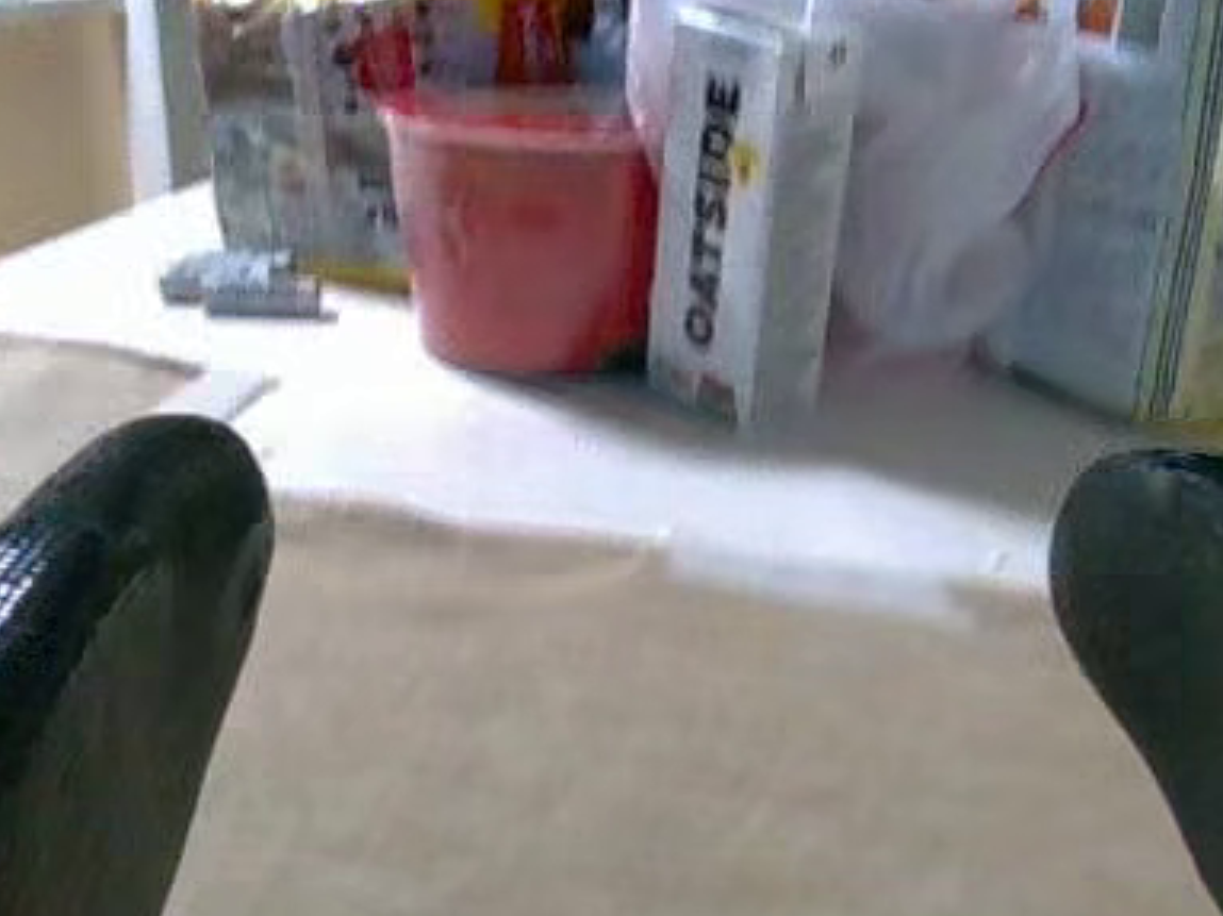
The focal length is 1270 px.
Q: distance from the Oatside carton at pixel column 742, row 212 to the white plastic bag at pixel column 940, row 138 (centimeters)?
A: Estimated: 6.2 cm.
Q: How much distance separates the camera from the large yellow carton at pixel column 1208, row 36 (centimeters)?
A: 34.5 cm or so.
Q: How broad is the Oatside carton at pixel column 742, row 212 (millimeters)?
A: Close to 55 mm.
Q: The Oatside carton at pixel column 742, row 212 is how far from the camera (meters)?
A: 0.362 m.
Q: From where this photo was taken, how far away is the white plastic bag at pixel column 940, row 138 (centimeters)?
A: Roughly 36.5 cm.
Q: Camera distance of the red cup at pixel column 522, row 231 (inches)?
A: It's 15.9 in away.
